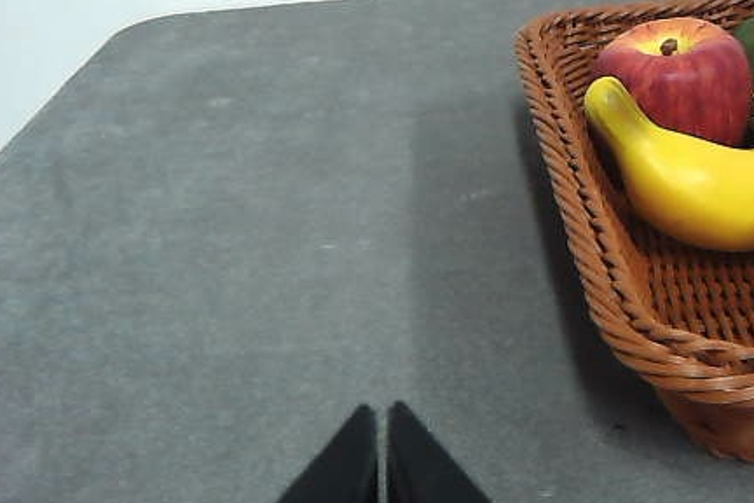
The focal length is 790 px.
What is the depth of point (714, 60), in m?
0.328
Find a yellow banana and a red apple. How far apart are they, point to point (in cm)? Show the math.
Yellow banana: at (716, 196), depth ~ 29.3 cm
Red apple: at (681, 65), depth ~ 32.7 cm
Offset across the image ~ 5.6 cm
Depth offset = 32.7 - 29.3 = 3.4 cm
Distance = sqrt(offset across the image**2 + depth offset**2) = sqrt(5.6**2 + 3.4**2) = 6.6 cm
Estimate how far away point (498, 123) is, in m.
0.471
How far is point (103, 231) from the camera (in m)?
0.410
